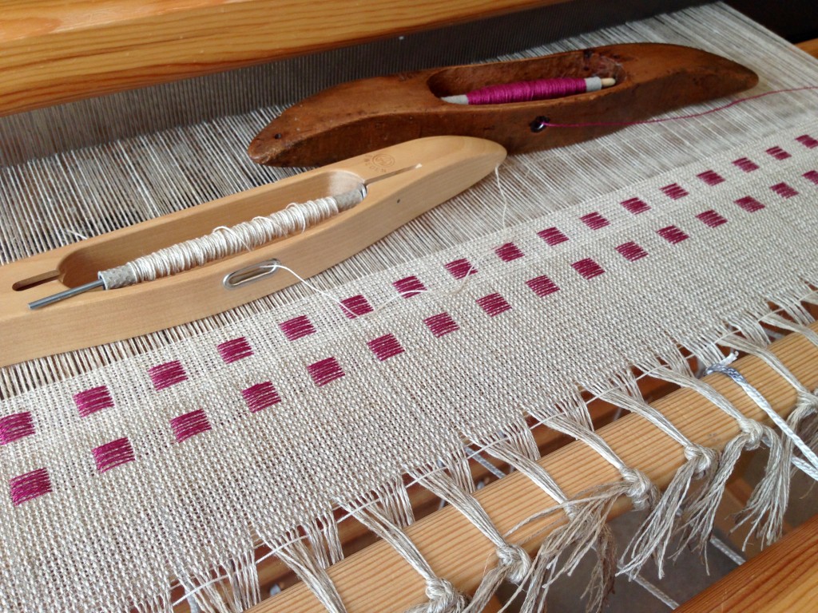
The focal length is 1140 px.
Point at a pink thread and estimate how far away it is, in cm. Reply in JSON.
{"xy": [526, 91], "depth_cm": 66.5}
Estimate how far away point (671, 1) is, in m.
0.817
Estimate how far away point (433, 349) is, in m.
0.557
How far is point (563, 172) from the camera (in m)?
0.668
